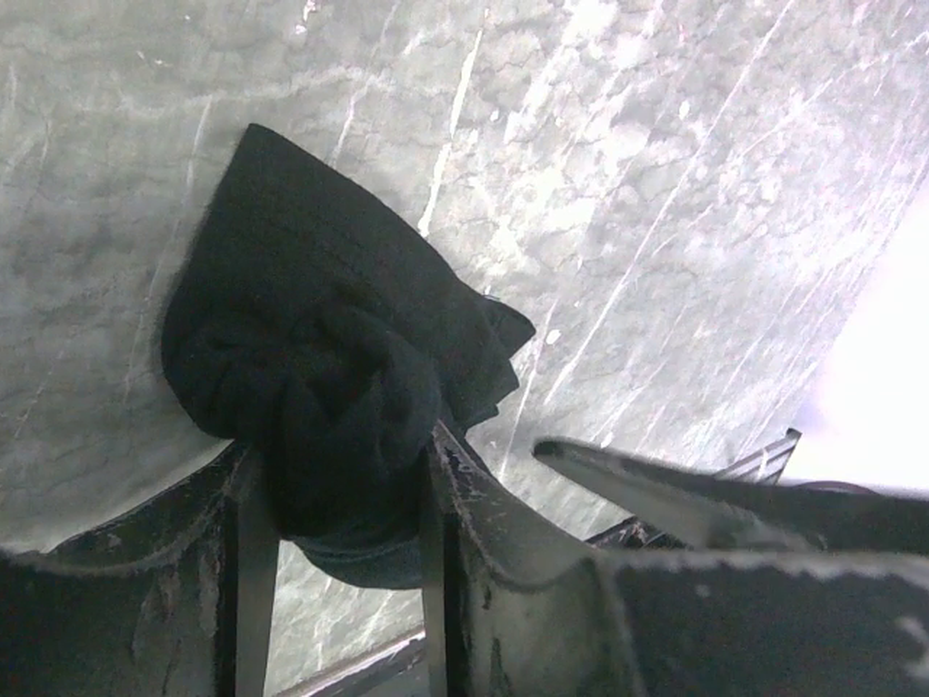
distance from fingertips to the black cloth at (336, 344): 25mm
